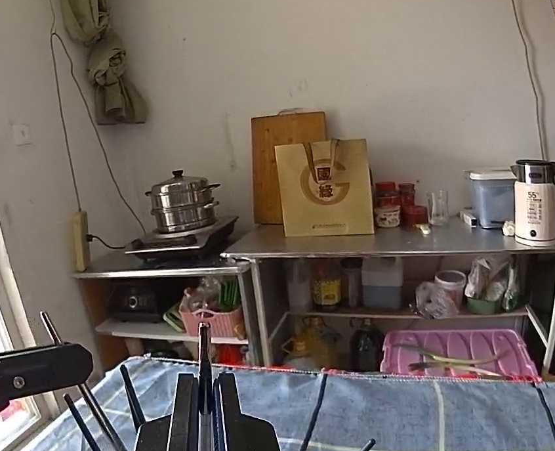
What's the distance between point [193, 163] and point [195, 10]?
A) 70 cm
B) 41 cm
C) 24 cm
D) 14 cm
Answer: A
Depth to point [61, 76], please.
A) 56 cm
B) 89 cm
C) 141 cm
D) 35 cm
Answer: C
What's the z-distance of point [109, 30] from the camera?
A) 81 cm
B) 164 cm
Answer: B
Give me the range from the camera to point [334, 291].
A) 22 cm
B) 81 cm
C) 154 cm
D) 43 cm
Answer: C
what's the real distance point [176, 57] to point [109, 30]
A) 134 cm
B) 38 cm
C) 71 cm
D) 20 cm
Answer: B
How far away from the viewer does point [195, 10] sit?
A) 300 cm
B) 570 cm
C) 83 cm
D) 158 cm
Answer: D
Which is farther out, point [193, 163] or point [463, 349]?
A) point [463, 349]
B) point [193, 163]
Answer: B
